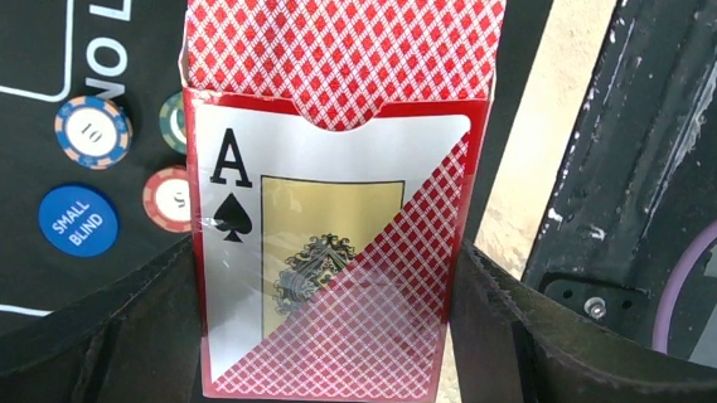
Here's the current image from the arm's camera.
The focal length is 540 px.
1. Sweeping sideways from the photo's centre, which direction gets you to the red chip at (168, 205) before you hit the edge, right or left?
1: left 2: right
1
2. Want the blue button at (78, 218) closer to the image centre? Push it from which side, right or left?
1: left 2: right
1
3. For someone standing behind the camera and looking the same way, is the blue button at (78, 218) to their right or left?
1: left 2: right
1
